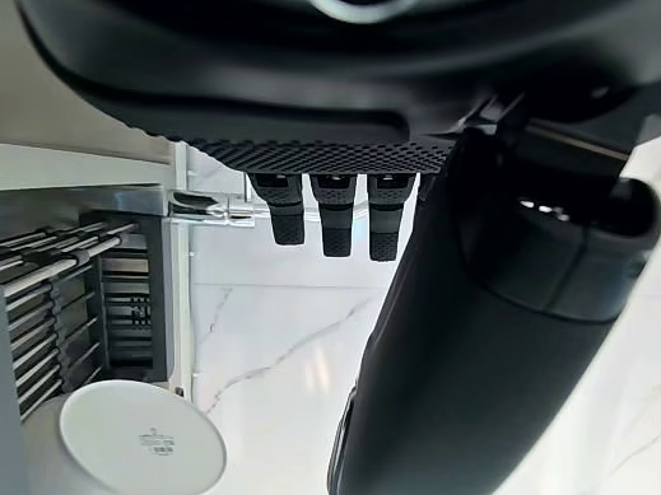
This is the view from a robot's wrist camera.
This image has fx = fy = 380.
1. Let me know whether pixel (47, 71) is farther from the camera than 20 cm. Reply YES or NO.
YES.
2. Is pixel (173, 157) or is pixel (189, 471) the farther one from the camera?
Pixel (173, 157).
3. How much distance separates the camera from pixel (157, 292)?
48.0 cm.
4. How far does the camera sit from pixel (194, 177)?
48.7 cm.
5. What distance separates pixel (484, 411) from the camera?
7.1 cm.
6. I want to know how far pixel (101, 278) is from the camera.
46.1 cm.
